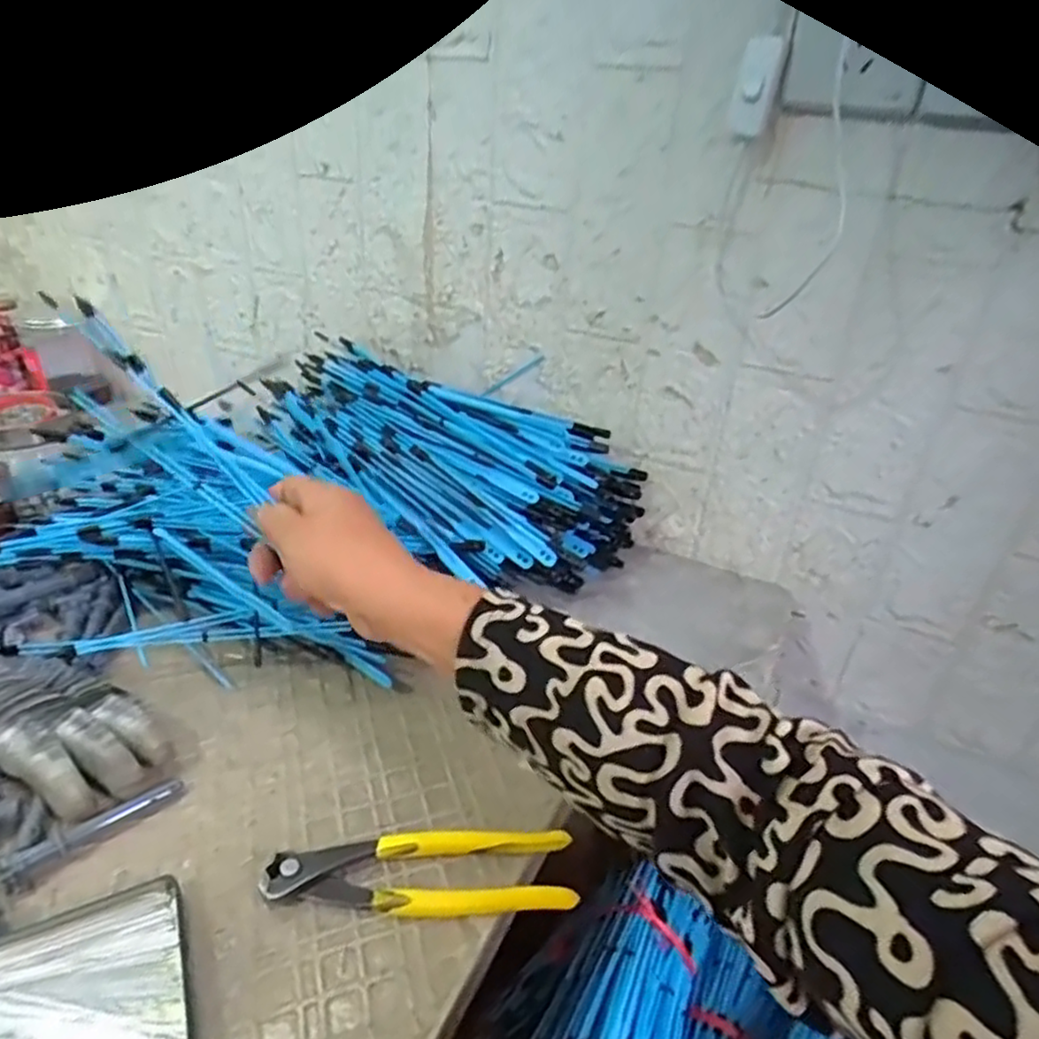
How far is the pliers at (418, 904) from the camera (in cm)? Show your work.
Edge pixels: (259, 890), (576, 892)
Actual span across the view ≈ 17.5 cm
Span in pixels = √((576 - 259)² + (892 - 890)²) = 317 px
Focal length ≈ 700 px
Distance from the camera = focal length × actual span / span in pixels = 700 × 17.5 / 317 = 38.6 cm
